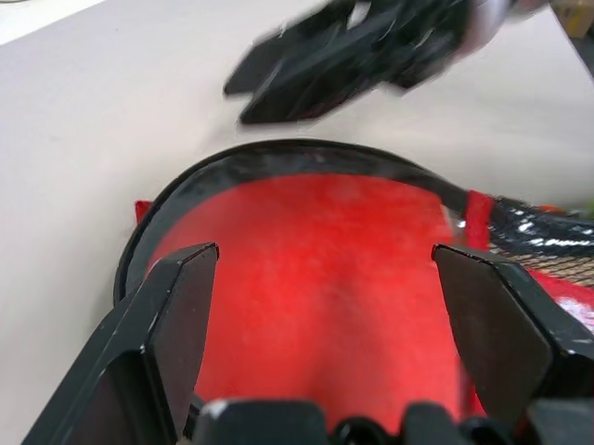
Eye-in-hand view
Point (435, 229) — depth? [cm] A rough figure will do.
approx. 19 centimeters
Where along the depth axis is point (180, 298), counting from the camera? [cm] A rough figure will do.
approx. 7 centimeters
Now find how far point (75, 325) is from point (189, 227). [cm] A rough figure will do.
approx. 7 centimeters
Taking 30 centimeters as the threshold, is point (75, 325) beyond it from the camera?
no
Pick the farther one: point (381, 340) or point (522, 296).
point (381, 340)
